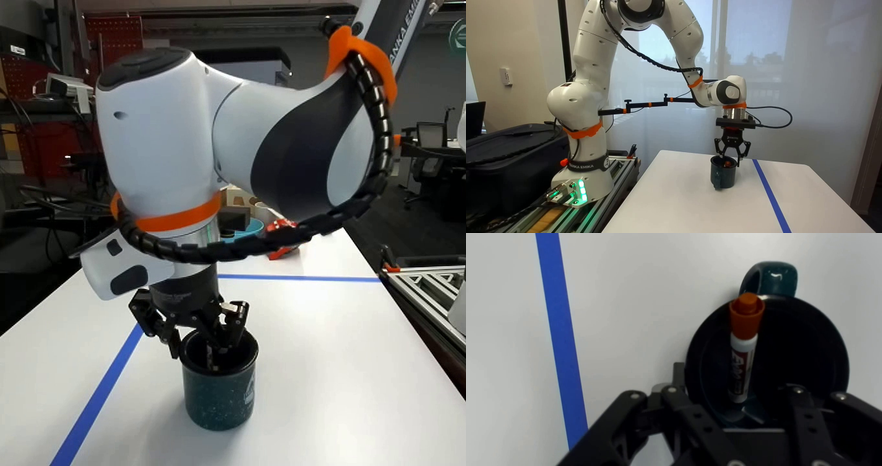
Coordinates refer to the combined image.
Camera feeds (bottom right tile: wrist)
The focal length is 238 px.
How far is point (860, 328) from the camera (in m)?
0.235
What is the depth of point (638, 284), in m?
0.240
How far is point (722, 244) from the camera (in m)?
0.236
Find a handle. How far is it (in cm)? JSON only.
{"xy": [777, 281], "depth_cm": 16.4}
